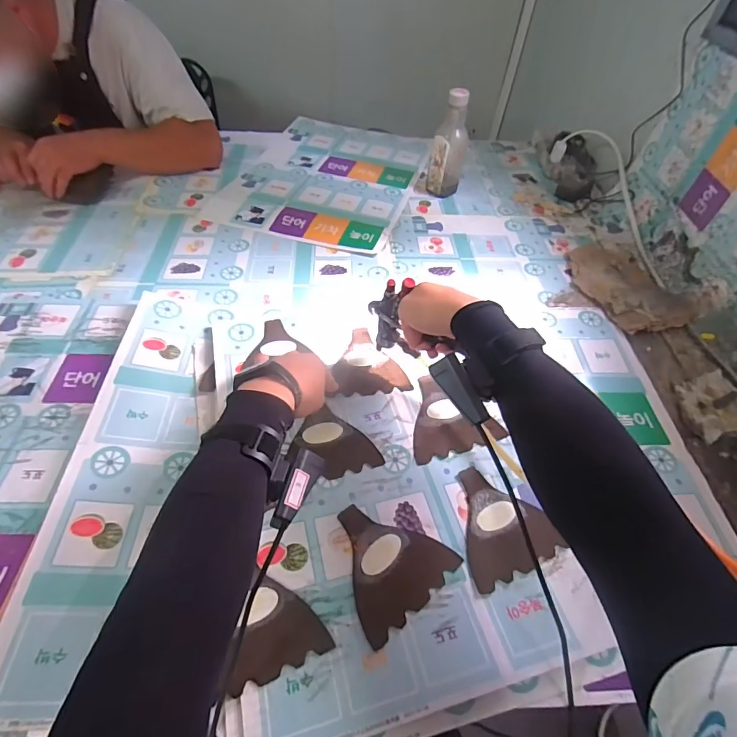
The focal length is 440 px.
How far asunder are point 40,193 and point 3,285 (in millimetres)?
266

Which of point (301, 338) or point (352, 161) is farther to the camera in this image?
point (352, 161)

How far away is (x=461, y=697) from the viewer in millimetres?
388

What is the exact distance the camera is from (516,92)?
4.484 feet

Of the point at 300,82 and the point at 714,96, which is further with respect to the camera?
the point at 300,82

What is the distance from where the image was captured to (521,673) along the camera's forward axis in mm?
398

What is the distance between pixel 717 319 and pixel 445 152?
548 millimetres

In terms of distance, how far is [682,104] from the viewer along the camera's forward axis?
72.5cm

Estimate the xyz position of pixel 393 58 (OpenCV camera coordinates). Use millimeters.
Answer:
(81, -1015, 1422)

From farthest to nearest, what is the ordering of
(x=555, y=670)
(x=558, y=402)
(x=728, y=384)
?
(x=728, y=384) > (x=555, y=670) > (x=558, y=402)

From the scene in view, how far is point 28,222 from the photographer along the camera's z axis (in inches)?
32.00

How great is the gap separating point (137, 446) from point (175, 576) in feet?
0.98

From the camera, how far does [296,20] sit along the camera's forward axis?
1.36m

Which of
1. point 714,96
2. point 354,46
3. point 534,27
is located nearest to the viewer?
point 714,96

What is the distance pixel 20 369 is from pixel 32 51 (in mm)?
605

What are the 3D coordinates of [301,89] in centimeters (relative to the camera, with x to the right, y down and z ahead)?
(-22.9, -95.1, 148.5)

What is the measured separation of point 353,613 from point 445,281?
0.54 metres

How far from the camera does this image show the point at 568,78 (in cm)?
120.4

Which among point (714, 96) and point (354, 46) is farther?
point (354, 46)

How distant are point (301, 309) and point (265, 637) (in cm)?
44.7

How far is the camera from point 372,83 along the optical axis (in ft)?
4.82

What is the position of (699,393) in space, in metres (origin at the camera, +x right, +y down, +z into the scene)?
(0.458, 0.035, 0.602)

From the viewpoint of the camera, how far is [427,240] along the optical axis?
2.705ft
